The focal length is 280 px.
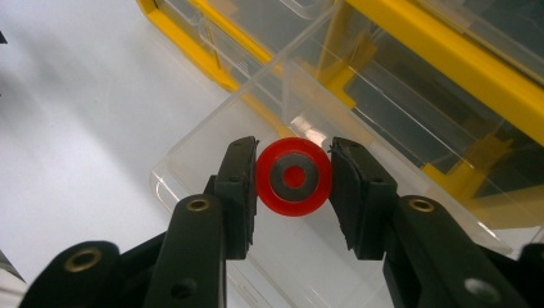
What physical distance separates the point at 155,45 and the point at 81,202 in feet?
0.68

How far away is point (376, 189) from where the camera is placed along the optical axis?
0.07 meters

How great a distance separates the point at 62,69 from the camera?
341 mm

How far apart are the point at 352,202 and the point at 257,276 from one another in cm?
22.2

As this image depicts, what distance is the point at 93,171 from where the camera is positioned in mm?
303

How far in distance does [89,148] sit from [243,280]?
8.79 inches

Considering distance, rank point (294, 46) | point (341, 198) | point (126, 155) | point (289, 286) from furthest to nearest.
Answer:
1. point (126, 155)
2. point (289, 286)
3. point (294, 46)
4. point (341, 198)

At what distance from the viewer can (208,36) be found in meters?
0.24

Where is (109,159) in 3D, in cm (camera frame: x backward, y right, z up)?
(-30.8, -17.9, -0.7)

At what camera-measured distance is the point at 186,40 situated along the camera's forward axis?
0.33 metres

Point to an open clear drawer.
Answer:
[211,137]

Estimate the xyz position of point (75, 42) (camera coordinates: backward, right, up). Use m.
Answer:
(-0.353, -0.251, 0.142)

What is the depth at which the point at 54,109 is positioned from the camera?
325 mm

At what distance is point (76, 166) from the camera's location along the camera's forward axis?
1.000 feet

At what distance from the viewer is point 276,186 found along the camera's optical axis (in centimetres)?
10.5

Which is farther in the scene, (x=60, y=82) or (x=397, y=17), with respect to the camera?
(x=60, y=82)

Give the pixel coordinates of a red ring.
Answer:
(294, 177)

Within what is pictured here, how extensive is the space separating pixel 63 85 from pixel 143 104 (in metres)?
0.10

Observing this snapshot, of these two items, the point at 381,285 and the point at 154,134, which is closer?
the point at 381,285
